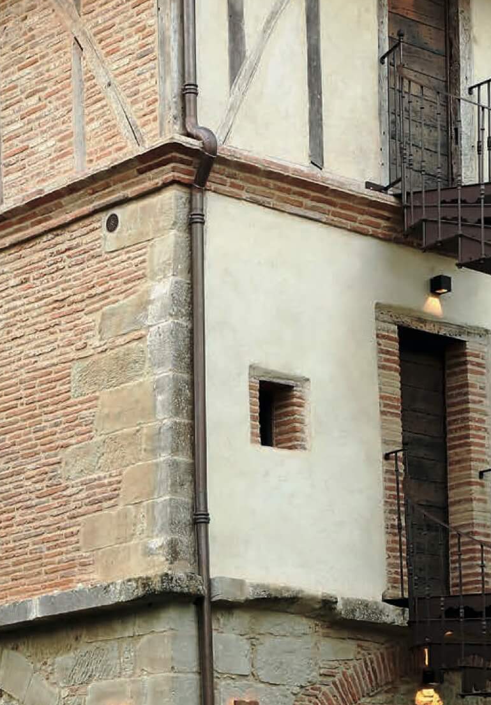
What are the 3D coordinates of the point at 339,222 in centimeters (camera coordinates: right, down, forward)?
(68, -94, 1417)

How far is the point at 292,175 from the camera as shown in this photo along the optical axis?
45.3ft

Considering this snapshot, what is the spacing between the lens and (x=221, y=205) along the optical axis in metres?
13.4

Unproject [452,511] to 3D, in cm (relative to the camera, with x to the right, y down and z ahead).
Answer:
(160, 122, 1482)

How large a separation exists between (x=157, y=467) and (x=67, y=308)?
1679mm

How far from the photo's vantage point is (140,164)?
43.6 feet

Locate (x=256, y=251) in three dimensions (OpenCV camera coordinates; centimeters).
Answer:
(8, -71, 1357)

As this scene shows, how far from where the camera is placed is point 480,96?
1539cm

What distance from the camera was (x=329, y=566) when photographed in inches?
532

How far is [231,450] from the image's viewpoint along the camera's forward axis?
13.1 meters

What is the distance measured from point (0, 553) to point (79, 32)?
3.83 meters

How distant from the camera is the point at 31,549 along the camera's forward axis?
1381 centimetres

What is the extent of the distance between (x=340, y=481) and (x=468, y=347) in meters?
1.91

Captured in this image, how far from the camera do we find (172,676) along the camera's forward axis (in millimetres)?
12402

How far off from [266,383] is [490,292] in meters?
2.51

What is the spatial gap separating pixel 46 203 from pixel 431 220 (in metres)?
2.80

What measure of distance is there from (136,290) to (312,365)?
55.7 inches

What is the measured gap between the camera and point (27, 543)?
13.9 m
